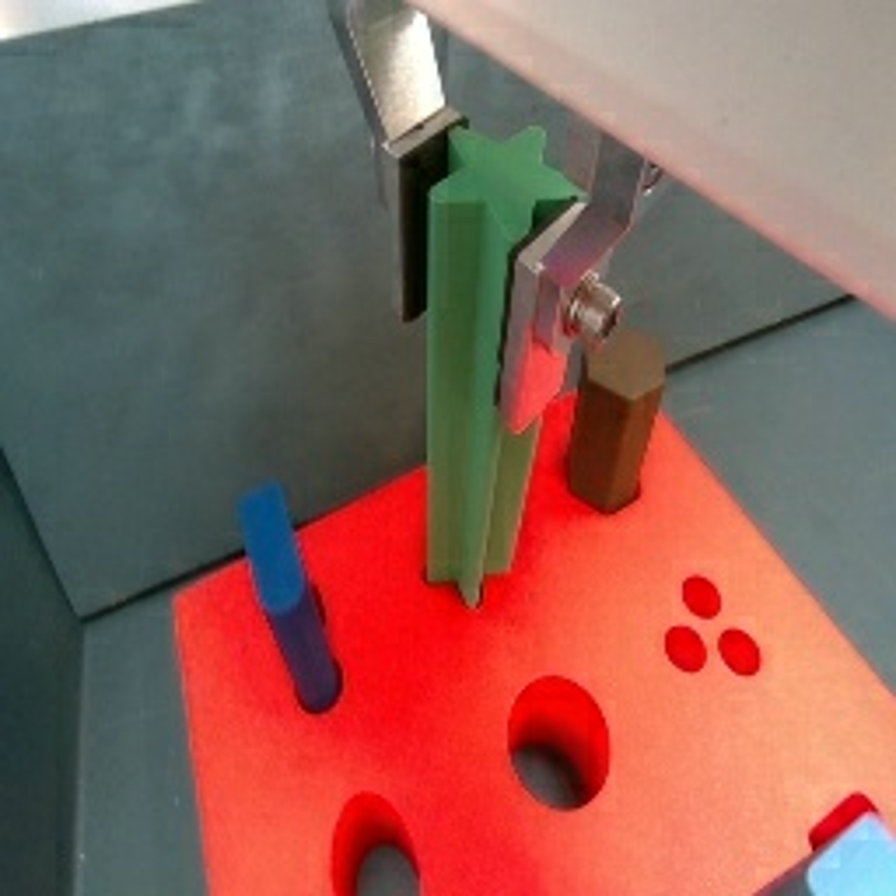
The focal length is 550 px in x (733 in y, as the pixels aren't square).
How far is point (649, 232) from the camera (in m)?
0.34
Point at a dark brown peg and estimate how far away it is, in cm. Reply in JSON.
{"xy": [614, 432], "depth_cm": 21.3}
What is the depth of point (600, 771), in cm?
20.0
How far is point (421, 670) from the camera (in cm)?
20.8
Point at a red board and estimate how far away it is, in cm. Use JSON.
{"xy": [750, 754], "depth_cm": 18.6}
